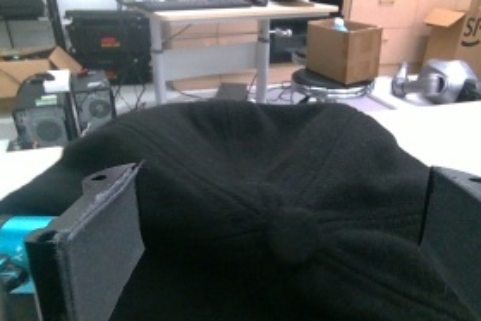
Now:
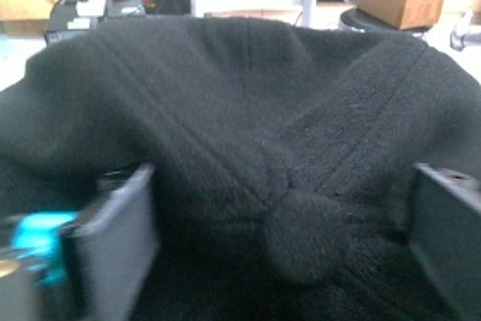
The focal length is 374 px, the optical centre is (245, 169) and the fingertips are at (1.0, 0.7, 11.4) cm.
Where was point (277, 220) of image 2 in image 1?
[275, 226]
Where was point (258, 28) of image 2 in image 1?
[233, 108]
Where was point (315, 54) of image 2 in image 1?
[278, 123]
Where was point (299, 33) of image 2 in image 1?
[264, 109]
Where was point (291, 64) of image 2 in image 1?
[261, 132]
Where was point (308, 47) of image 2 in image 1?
[272, 118]
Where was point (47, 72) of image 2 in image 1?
[88, 154]
